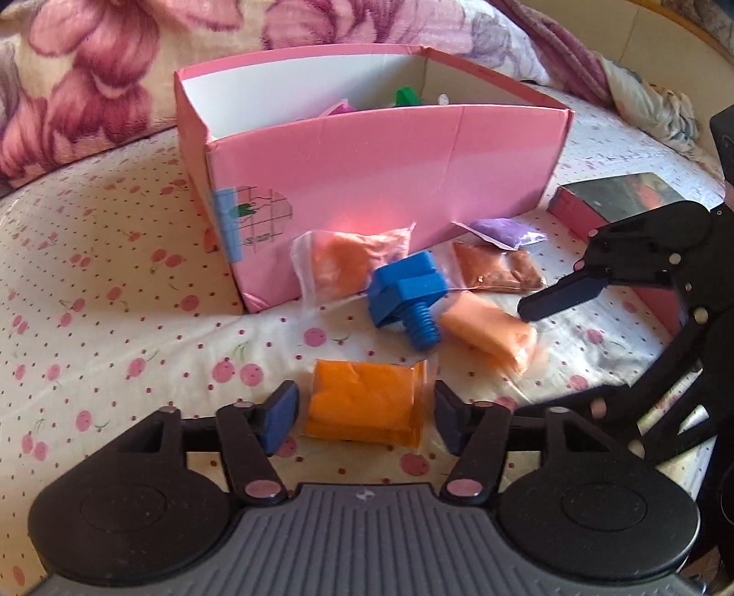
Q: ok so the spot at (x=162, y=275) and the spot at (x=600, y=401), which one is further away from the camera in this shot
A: As for the spot at (x=162, y=275) and the spot at (x=600, y=401), the farther away is the spot at (x=162, y=275).
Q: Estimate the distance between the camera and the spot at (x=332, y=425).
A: From the viewpoint of this photo, the spot at (x=332, y=425) is 13.9 cm away.
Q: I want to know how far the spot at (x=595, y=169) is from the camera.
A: The camera is separated from the spot at (x=595, y=169) by 37.2 cm.
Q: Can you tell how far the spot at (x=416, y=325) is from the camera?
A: Seen from the camera, the spot at (x=416, y=325) lies at a depth of 17.9 cm.
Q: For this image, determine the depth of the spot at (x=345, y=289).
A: The camera depth at the spot at (x=345, y=289) is 19.8 cm.
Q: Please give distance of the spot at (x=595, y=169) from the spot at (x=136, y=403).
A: Going straight from the spot at (x=595, y=169) to the spot at (x=136, y=403) covers 55.5 cm.
